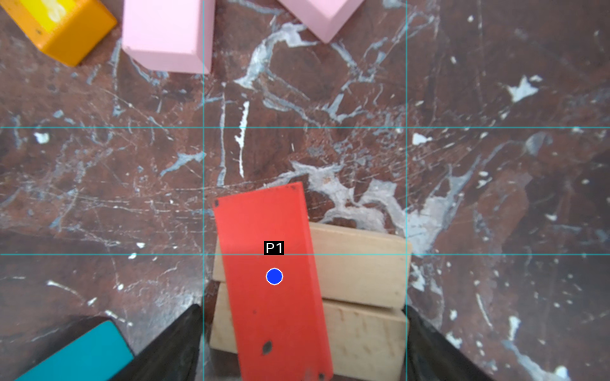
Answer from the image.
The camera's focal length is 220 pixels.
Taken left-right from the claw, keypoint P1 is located 6 mm to the left.
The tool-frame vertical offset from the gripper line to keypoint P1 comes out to 34 mm up.
